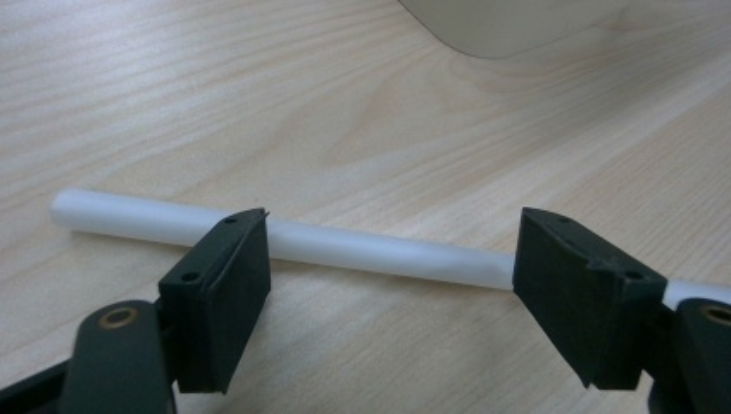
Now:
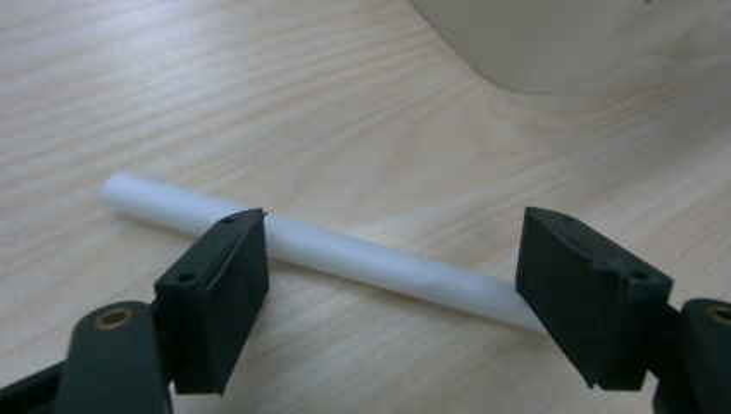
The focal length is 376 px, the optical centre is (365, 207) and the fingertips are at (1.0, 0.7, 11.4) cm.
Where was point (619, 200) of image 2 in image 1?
[565, 147]
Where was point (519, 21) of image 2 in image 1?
out of view
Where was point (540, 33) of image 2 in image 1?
out of view
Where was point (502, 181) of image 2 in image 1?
[463, 131]
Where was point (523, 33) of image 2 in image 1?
out of view
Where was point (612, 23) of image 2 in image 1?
out of view
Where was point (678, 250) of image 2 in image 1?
[615, 186]
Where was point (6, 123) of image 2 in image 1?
out of view
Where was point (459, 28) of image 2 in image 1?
out of view
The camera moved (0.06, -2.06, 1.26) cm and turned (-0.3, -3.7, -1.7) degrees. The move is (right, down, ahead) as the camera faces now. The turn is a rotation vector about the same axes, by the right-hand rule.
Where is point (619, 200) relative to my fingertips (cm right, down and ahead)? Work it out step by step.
Match in image 1: (565, 147)
Lens distortion: small
With the camera's turn undone = (565, 147) rotated by (0.3, 3.7, 1.7) degrees = (599, 149)
Disparity in y = 149 − 200 = -51 px
Pixels from centre = 149 − 207 = -58 px
Depth = (focal length × move down − pixels from centre × move ahead) / disparity = (376 × (-2.06) − (-58) × 1.26) / (-51) = (-774.56 − (-73.08)) / (-51) = -701.48 / (-51) = 13.8 cm
Right of the camera = (x − centre x) × depth / focal length = (619 − 365) × 13.8 / 376 = 9.3 cm
Down from the camera = (y − centre y) × depth / focal length = (200 − 207) × 13.8 / 376 = -0.3 cm
From the fingertips = (right, down, depth) − fingertips = (9.3, -0.3, 13.8) − (1.0, 0.7, 11.4) = (8.3, -1.0, 2.4) cm
Between the fingers? no
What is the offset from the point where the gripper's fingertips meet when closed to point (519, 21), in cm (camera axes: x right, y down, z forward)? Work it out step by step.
Match in image 1: out of view, so can't triangulate
Depth by eye ≈ 13.1 cm
Right of the camera = (x − centre x) × depth / focal length = (519 − 365) × 13.1 / 376 = 5.4 cm
Down from the camera = (y − centre y) × depth / focal length = (21 − 207) × 13.1 / 376 = -6.5 cm
From the fingertips = (right, down, depth) − fingertips = (5.4, -6.5, 13.1) − (1.0, 0.7, 11.4) = (4.4, -7.2, 1.7) cm
Between the fingers? no
